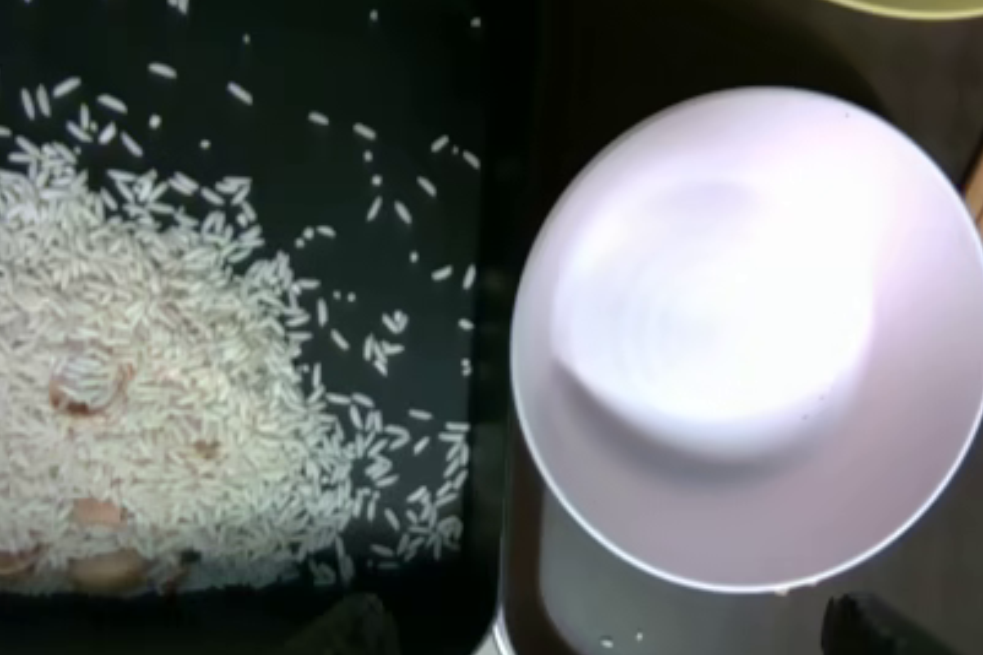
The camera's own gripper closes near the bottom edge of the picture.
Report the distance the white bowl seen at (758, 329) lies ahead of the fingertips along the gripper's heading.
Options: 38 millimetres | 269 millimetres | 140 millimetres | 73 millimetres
140 millimetres
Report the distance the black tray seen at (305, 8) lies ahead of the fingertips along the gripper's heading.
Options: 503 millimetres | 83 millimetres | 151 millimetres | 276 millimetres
151 millimetres
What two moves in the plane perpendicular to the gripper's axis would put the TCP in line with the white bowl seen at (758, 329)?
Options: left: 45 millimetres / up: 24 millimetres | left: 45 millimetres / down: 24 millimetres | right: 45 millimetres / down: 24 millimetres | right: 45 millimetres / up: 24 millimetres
right: 45 millimetres / down: 24 millimetres
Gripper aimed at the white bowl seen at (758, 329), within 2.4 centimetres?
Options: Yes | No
No
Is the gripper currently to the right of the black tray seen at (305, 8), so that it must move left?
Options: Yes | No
Yes
